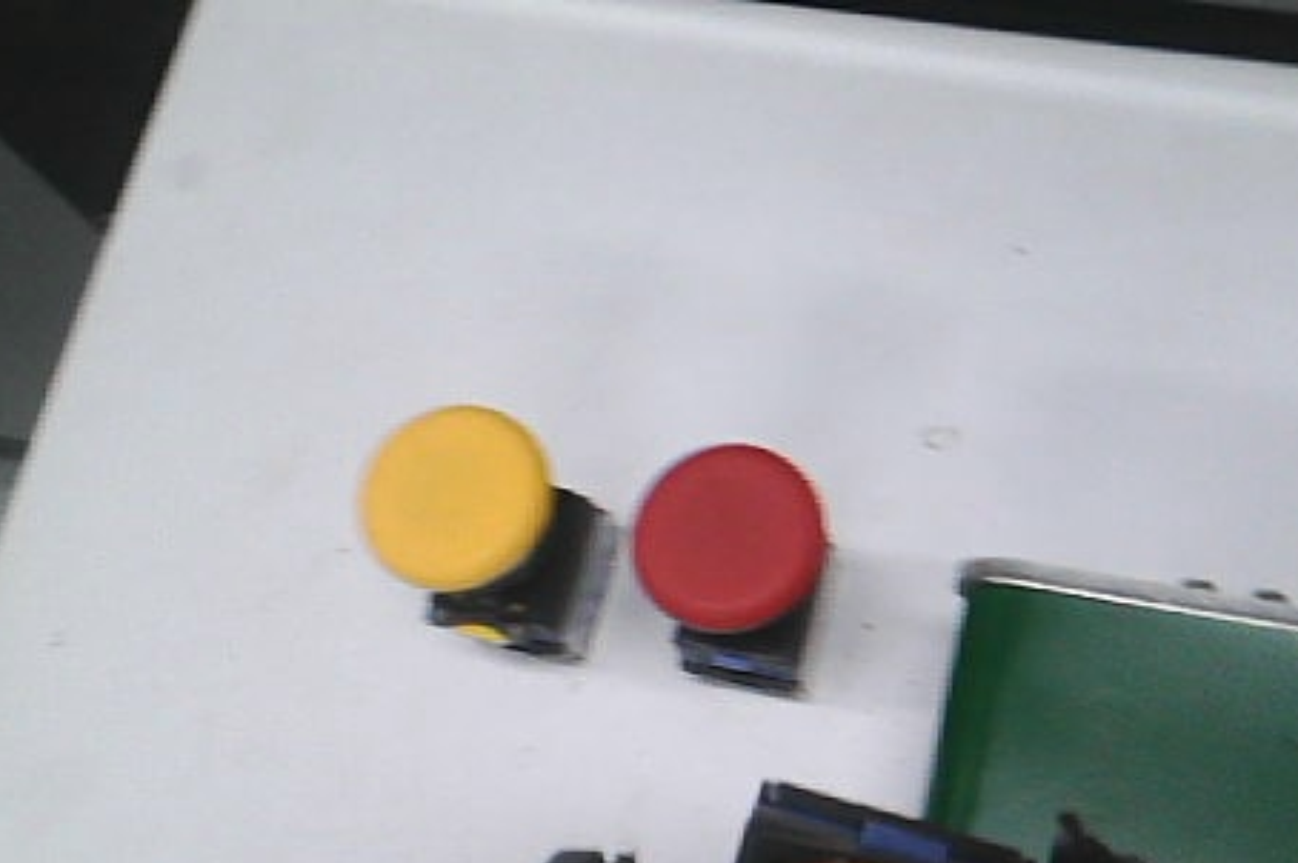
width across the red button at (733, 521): 4cm
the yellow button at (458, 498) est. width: 4cm
